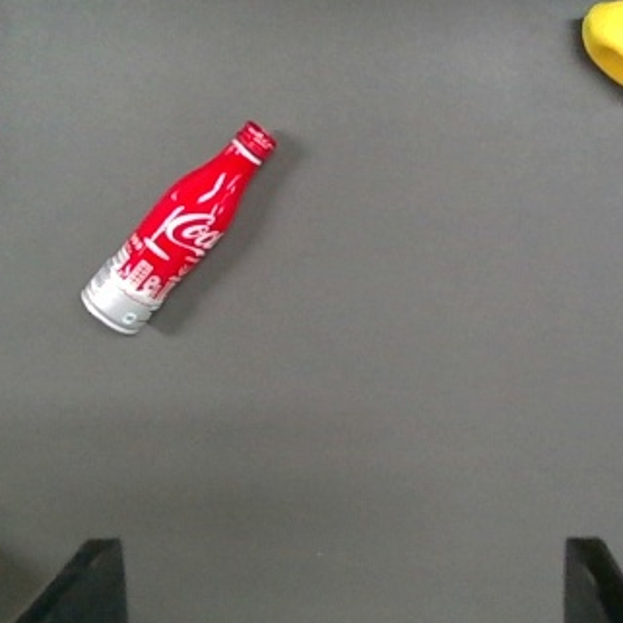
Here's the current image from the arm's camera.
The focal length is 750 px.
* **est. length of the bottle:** 187mm
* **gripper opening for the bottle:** 49mm
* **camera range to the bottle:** 551mm
